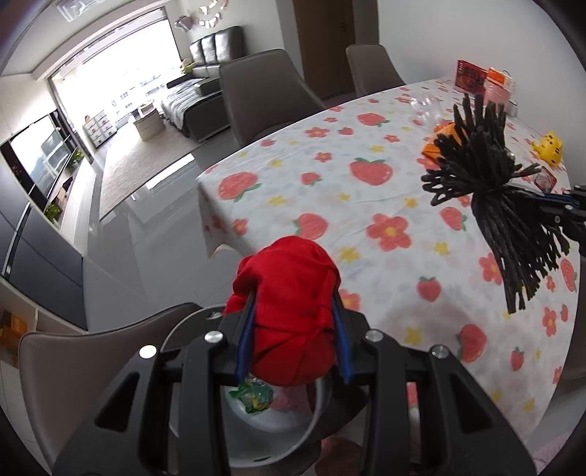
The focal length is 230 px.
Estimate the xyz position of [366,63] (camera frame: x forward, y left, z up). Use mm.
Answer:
(854, -366, 907)

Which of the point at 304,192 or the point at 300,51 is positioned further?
the point at 300,51

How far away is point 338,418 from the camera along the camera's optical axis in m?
0.38

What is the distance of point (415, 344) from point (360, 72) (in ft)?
3.80

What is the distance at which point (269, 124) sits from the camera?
1.03 m

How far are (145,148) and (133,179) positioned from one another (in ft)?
2.37

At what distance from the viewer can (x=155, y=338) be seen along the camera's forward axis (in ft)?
1.30

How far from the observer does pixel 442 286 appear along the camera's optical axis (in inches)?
9.39

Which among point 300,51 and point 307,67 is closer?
point 300,51

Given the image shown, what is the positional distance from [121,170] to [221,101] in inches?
64.02

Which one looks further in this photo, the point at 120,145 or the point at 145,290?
the point at 120,145

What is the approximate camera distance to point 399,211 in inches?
12.40

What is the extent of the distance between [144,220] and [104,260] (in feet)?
1.65

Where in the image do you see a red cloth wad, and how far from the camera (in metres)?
(289, 311), 0.096 metres

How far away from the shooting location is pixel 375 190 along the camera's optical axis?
0.34 metres

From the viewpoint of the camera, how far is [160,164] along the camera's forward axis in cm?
197.8

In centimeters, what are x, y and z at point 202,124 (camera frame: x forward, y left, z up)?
(189.3, 92.3, 114.1)

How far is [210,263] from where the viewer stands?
47.80 inches
